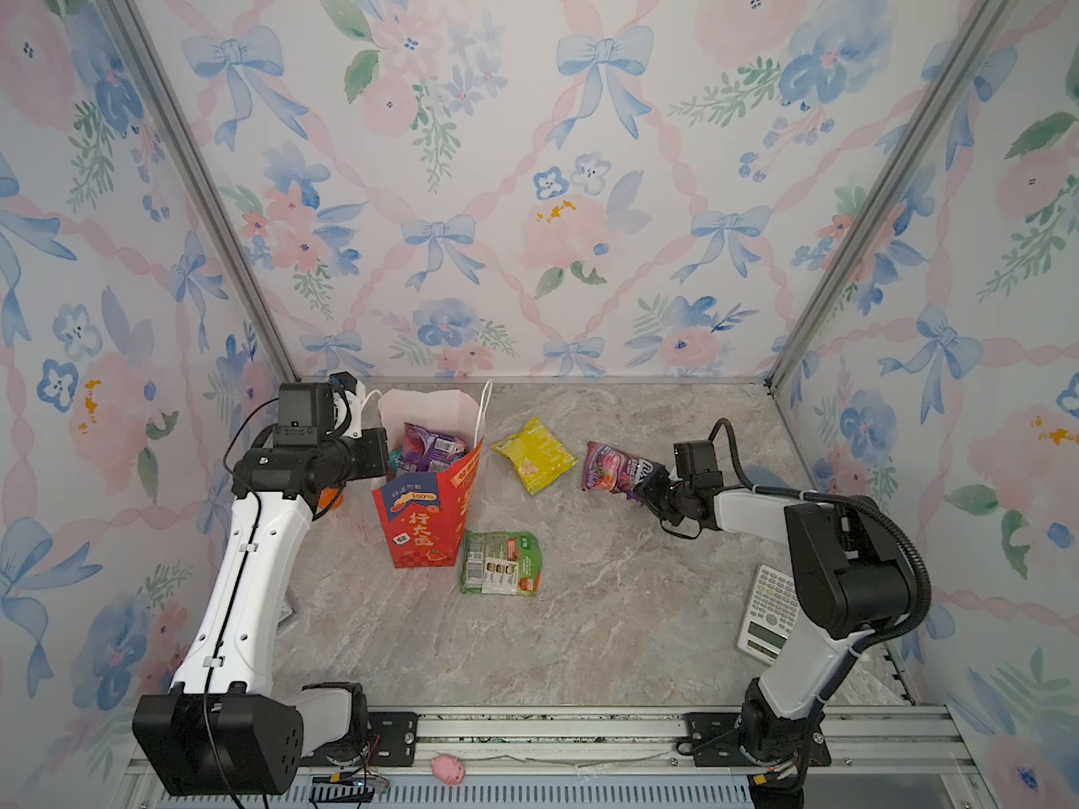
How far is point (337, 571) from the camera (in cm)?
92.5
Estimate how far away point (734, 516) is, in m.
0.696
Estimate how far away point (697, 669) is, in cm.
82.6
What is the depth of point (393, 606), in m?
0.887
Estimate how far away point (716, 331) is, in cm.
116.8
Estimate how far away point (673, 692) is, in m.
0.801
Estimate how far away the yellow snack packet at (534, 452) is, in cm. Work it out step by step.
Opposite edges: (515, 469), (554, 436)
Real span ≈ 11.3 cm
Span in pixels = √((554 - 515)² + (469 - 436)²) = 51 px
Focal length ≈ 510 px
Distance from the camera = focal length · real span / span in pixels = 510 · 11.3 / 51 = 113.0 cm
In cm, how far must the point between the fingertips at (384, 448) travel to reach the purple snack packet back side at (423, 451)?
9.7
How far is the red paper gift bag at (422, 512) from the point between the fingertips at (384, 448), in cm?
12.2
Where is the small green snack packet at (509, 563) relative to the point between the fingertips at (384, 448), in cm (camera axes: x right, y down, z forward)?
19.4, 21.7, 15.0
